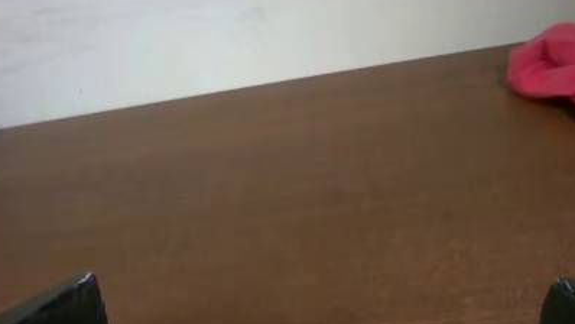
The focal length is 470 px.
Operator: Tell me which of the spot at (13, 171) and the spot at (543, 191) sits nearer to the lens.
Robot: the spot at (543, 191)
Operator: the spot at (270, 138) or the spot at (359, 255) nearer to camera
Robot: the spot at (359, 255)
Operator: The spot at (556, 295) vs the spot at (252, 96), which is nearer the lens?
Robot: the spot at (556, 295)
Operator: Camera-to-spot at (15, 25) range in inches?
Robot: 24 inches
